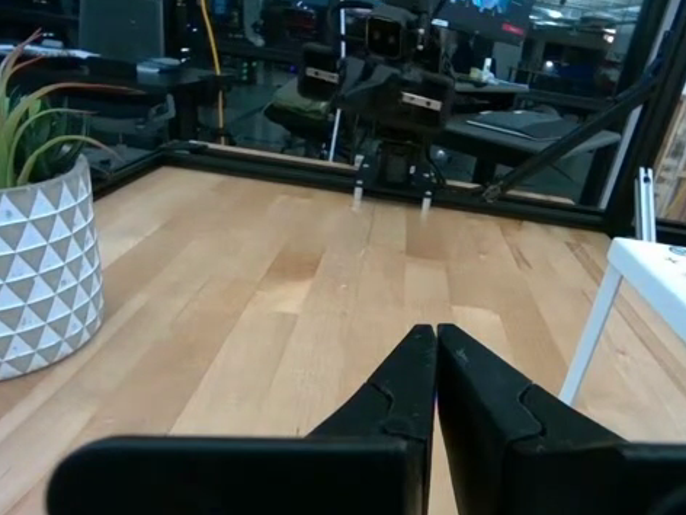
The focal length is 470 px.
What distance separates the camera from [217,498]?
3.7cm

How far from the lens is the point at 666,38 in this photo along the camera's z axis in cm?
61.5

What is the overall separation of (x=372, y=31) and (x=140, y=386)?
1.466ft

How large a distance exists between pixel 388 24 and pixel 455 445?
54.8cm

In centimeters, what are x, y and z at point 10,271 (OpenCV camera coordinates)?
(-19.4, 0.8, 29.4)

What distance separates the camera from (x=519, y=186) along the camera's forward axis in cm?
79.2

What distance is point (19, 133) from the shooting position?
291 millimetres

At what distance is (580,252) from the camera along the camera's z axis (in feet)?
2.13

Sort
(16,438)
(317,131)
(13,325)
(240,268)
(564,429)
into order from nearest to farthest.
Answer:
(564,429)
(16,438)
(13,325)
(240,268)
(317,131)

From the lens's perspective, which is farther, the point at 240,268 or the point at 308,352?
the point at 240,268

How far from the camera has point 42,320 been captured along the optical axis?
12.57 inches

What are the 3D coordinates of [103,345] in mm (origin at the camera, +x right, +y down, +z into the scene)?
(-175, 65, 363)

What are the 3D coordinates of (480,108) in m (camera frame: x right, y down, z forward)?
(0.393, -0.425, 1.312)

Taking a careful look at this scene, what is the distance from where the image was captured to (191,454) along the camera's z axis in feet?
0.12

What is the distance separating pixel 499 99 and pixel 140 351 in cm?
131.4

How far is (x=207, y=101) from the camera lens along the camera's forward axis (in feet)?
7.58

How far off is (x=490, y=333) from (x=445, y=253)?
17.7 cm

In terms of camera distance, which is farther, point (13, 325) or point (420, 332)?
point (13, 325)

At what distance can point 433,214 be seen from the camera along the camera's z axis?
72.1cm

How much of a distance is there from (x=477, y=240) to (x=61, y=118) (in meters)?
0.50

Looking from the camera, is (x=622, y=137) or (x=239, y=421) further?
(x=622, y=137)

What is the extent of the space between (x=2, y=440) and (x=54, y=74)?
2.08 m

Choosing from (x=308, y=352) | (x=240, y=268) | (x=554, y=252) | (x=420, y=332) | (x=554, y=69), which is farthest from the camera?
(x=554, y=69)
